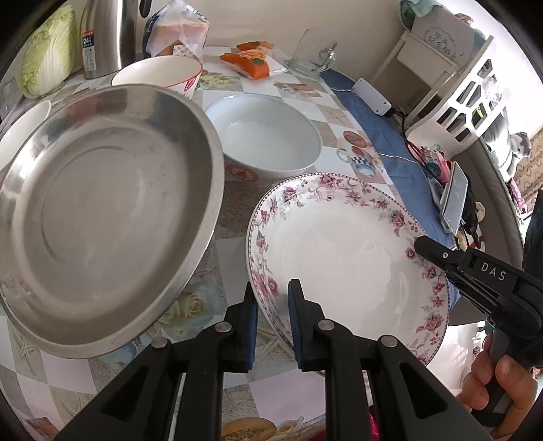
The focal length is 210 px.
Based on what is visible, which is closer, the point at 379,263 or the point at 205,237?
the point at 205,237

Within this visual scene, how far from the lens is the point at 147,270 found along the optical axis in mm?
124

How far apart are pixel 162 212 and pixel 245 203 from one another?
3.21 inches

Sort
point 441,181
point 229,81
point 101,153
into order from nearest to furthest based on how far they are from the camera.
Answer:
1. point 101,153
2. point 229,81
3. point 441,181

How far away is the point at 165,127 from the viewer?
0.154 m

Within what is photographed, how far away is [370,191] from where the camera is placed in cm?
18.6

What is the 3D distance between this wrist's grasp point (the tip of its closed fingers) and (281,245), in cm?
3.4

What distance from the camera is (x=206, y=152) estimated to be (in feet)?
0.454

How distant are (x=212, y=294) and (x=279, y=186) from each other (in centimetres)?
9.8

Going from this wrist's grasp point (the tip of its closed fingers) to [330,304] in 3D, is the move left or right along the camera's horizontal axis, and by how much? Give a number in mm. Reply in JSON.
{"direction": "right", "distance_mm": 44}

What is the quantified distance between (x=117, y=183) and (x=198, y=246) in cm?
10.2

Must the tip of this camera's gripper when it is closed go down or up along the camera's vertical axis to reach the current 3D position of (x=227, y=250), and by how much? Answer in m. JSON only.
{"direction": "up", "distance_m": 0.020}

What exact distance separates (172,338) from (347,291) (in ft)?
0.457

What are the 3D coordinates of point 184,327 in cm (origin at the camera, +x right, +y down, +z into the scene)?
(-6.6, 7.2, 13.8)

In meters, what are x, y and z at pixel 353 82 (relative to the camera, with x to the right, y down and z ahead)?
(0.238, -0.430, 0.446)

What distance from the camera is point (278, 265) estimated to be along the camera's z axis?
0.142m

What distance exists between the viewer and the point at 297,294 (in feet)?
0.344

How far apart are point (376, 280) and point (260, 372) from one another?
12.4 centimetres

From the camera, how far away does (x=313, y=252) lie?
0.521 feet

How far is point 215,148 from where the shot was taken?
0.137 m

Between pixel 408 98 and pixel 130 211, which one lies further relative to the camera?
pixel 408 98

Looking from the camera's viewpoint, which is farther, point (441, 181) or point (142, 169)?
point (441, 181)

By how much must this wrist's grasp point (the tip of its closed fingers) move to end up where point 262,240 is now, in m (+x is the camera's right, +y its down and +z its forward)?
(-0.005, -0.030, 0.005)

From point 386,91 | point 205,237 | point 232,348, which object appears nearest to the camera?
point 232,348

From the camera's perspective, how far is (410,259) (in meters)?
0.169

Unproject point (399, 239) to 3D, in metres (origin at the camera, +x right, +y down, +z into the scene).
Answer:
(0.129, 0.007, 0.180)

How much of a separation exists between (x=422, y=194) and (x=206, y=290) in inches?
16.64
